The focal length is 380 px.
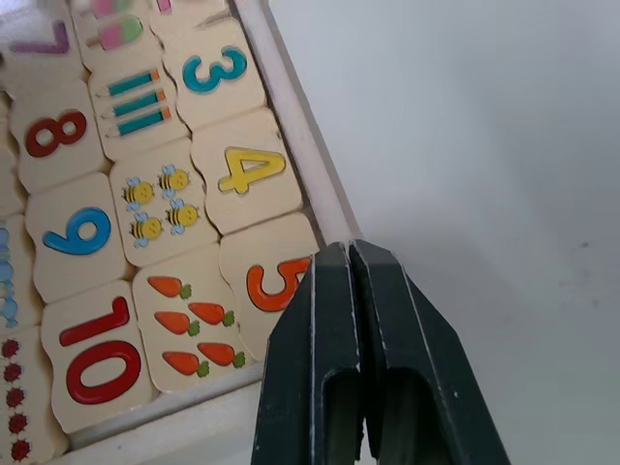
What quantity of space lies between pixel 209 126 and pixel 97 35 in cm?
5.7

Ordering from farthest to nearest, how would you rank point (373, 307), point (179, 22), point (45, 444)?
point (179, 22) → point (45, 444) → point (373, 307)

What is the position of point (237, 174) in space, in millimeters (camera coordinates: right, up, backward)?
(-21, 16, -112)

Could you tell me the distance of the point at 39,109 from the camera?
12.5 cm

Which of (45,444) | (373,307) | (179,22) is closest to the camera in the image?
(373,307)

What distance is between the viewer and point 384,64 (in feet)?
0.39

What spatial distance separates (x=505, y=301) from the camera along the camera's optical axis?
0.10 m

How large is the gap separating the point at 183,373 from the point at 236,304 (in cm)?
2.3

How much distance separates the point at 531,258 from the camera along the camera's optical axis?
10.2cm

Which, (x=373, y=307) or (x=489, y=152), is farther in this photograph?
(x=489, y=152)

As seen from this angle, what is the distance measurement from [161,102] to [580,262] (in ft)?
0.44

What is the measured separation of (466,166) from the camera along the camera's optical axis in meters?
0.11

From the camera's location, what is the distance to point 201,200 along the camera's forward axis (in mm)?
113

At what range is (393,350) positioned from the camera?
6.1cm

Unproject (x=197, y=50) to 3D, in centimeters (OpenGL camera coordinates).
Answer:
(-3.7, 6.0, -12.5)

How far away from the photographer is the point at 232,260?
0.356ft

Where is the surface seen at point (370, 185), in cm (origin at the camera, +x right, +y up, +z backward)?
(1.8, 1.3, -11.1)

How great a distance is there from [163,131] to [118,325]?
60 mm

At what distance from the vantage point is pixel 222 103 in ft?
0.39

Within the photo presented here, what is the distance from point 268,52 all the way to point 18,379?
4.86 inches

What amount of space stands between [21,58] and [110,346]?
0.351 feet

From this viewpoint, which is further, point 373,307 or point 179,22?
point 179,22
